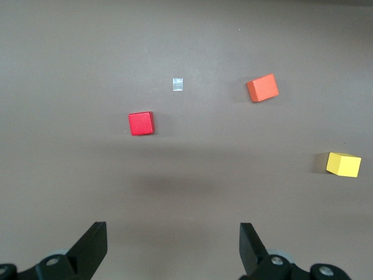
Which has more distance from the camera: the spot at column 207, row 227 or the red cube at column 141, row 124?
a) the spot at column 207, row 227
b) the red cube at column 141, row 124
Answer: a
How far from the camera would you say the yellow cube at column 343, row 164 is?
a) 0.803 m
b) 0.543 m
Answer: b
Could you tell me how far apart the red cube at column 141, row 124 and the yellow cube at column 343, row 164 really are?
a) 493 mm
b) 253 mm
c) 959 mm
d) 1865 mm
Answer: a
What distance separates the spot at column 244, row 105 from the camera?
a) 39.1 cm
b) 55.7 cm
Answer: b
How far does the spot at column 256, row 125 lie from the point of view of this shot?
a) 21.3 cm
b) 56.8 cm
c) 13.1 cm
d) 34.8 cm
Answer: b
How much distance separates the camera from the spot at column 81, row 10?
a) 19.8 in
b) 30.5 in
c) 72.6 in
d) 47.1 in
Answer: a
